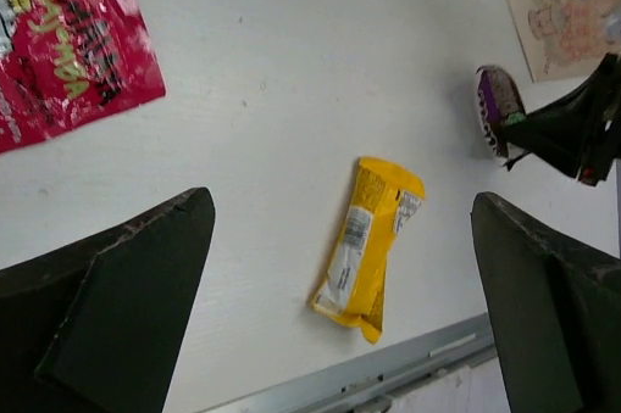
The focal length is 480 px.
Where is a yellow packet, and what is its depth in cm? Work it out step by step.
Position in the image: (388, 194)
Edge pixels: (344, 324), (398, 166)
Span in the image = sqrt((398 - 344)^2 + (324 - 166)^2) = 167 px
Actual span: about 12.7 cm
Distance = focal length * actual span / span in the image = 480 * 12.7 / 167 = 36.5 cm
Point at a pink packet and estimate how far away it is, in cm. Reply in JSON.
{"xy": [66, 60], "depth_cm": 23.5}
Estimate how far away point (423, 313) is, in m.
0.427
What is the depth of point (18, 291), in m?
0.070
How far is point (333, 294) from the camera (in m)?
0.337
